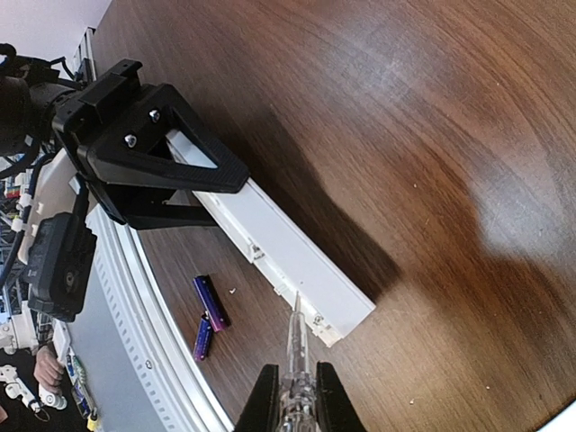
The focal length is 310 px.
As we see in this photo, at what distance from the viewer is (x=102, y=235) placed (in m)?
0.32

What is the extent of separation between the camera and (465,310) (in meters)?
0.12

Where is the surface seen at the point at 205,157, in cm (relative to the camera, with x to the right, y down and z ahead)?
(-4.6, -2.9, 15.5)

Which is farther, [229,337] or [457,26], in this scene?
[229,337]

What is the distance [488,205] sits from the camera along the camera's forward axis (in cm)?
12.0

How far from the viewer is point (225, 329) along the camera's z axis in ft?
0.69

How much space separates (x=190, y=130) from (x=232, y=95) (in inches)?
2.60

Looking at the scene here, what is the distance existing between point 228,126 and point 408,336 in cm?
17.5

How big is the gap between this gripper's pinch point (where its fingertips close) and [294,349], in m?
0.01

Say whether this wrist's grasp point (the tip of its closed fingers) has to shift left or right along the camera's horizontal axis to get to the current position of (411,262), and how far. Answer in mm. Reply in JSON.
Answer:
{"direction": "right", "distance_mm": 56}

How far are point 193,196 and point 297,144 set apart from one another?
3.94 inches

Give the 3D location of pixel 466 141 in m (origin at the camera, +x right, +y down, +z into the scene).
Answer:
(0.082, -0.034, 0.125)

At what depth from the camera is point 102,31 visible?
0.39 m

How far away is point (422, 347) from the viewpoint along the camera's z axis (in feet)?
0.44

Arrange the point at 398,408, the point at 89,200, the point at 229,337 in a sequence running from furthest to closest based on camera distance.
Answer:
the point at 229,337 → the point at 89,200 → the point at 398,408

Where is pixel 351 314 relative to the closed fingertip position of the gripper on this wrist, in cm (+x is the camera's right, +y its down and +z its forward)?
(2.3, -1.3, 2.8)

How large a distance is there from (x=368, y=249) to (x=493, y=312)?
0.07m

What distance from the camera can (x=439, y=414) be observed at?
127mm

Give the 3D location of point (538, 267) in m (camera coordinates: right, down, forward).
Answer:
(0.111, 0.024, 0.106)

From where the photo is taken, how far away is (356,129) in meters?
0.15

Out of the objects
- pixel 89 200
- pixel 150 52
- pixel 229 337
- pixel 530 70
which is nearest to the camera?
pixel 530 70

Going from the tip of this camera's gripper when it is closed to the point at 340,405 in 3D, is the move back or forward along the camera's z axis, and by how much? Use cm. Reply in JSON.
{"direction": "back", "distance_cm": 2.6}

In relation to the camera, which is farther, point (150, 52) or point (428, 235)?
point (150, 52)

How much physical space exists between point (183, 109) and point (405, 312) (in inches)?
6.26

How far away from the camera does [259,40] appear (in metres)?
0.19

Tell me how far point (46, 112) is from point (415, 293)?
10.01 inches
